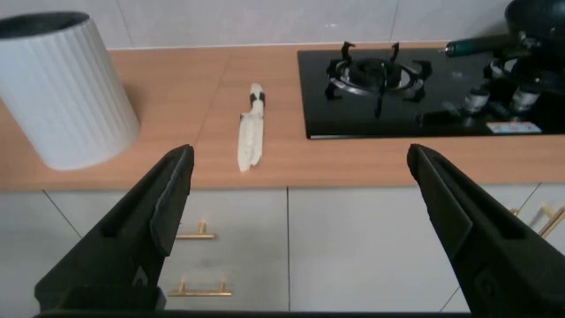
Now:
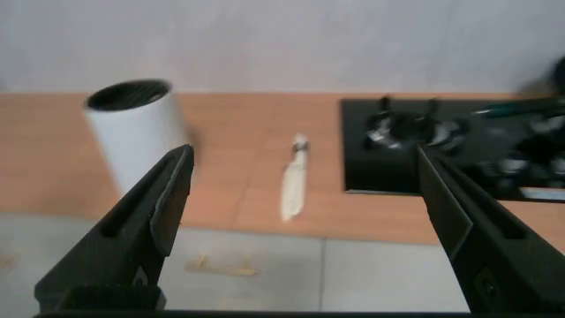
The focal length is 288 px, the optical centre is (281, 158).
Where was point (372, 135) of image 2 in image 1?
[335, 82]
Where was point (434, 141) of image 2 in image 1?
[398, 86]
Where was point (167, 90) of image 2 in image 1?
[83, 20]
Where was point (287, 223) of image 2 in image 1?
[245, 173]
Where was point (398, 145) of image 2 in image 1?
[362, 92]
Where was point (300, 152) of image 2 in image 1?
[257, 101]
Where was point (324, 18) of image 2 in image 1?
out of view
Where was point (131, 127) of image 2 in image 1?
[32, 61]
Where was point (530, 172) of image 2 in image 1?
[491, 109]
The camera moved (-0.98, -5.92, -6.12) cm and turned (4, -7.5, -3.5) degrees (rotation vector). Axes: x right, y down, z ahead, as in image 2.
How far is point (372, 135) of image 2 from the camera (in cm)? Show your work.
Match in image 1: (335, 82)
Lens distortion: small
Corrected for the turn = (335, 82) rotated by (-4, 7.5, 3.5) degrees = (378, 106)
Shift in y = 106 - 135 = -29 px
Pixels from centre = 106 - 158 = -52 px
Depth = (focal length * move down - pixels from centre * move ahead) / shift = (288 * (-5.92) - (-52) * (-6.12)) / (-29) = (-1704.96 - 318.24) / (-29) = -2023.2 / (-29) = 69.8 cm
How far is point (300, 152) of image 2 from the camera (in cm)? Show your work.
Match in image 1: (257, 101)
Lens distortion: small
Corrected for the turn = (257, 101) rotated by (-4, 7.5, 3.5) degrees = (298, 122)
Shift in y = 122 - 152 = -30 px
Pixels from centre = 122 - 158 = -36 px
Depth = (focal length * move down - pixels from centre * move ahead) / shift = (288 * (-5.92) - (-36) * (-6.12)) / (-30) = (-1704.96 - 220.32) / (-30) = -1925.28 / (-30) = 64.2 cm
